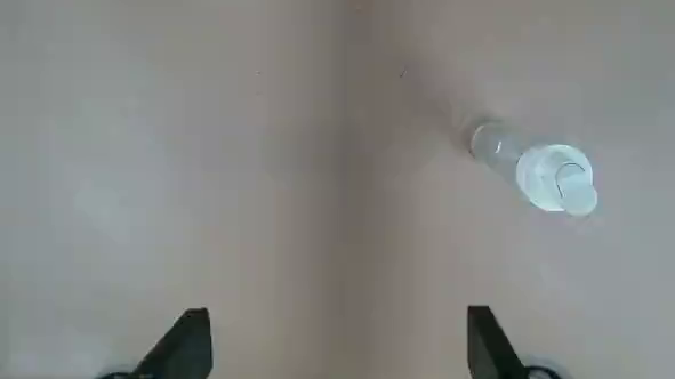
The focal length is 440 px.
[request] To get the tool pointing straight at the bottle seen at (537, 170), which way do I go and by how much? In cm, please. Just the number. Use signs: + is right and up.
[reply] [15.7, 1.4]
[request] By how much should the gripper move forward to bring its tips level with the bottle seen at (537, 170)? In cm, please. Just the number.
[reply] 23.6
